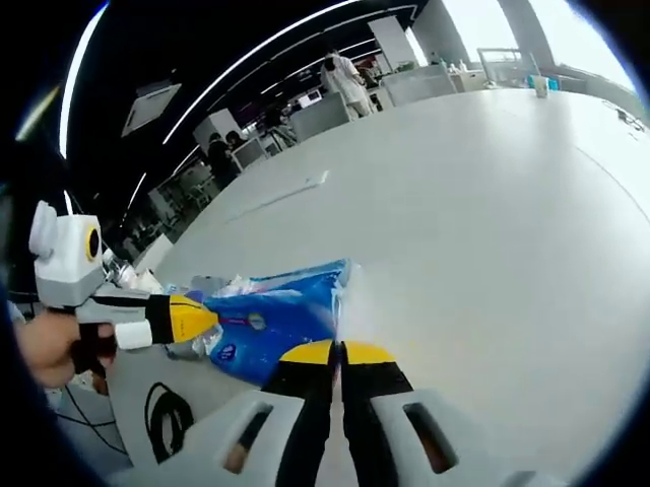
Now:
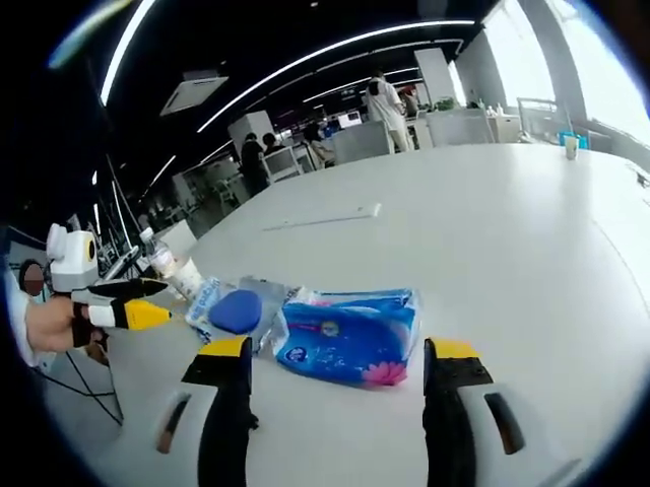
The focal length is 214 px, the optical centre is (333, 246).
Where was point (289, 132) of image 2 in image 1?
[254, 124]
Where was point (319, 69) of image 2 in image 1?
[273, 57]
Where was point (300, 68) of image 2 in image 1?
[253, 59]
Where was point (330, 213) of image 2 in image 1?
[280, 192]
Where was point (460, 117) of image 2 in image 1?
[421, 77]
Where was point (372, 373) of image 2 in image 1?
hidden
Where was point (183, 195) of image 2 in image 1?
[162, 209]
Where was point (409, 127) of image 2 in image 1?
[371, 96]
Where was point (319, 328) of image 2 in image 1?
[247, 321]
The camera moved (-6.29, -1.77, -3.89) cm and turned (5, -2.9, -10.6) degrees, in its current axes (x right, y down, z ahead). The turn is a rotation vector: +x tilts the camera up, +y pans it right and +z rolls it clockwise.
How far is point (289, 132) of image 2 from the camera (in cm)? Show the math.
In image 1: (254, 124)
Lens distortion: too large to triangulate
Depth by eye ≈ 332.6 cm
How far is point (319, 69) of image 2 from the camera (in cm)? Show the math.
In image 1: (273, 57)
Lens distortion: too large to triangulate
Depth by eye ≈ 371.9 cm
